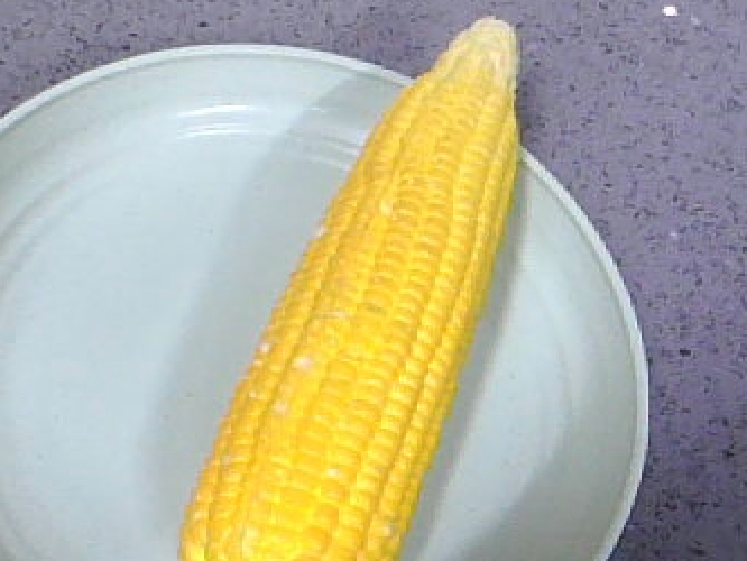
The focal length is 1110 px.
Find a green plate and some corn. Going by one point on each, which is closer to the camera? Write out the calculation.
Green plate: pixel (52, 335), depth ≈ 29.1 cm
Corn: pixel (366, 357), depth ≈ 25.1 cm
Depths: 25.1 < 29.1
Answer: corn
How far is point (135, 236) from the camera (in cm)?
30.8
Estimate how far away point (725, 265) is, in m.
0.345
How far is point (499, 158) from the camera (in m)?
0.283
